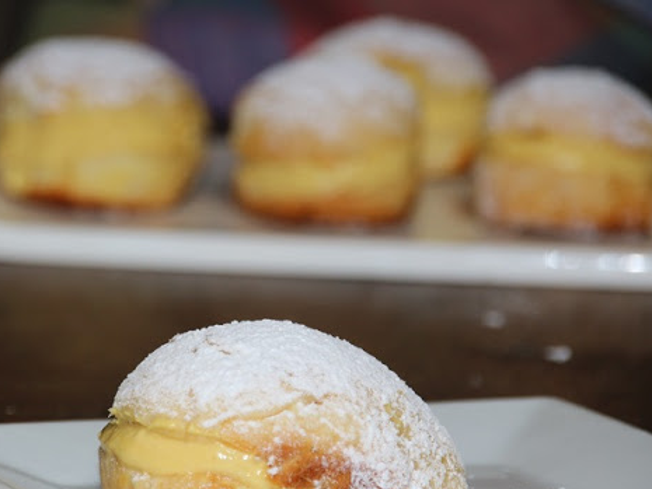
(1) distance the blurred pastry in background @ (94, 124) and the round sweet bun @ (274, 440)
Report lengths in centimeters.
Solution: 34.9 centimeters
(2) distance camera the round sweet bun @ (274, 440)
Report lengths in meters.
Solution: 0.512 meters
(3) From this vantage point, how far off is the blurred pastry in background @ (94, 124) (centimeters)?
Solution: 84.2 centimeters
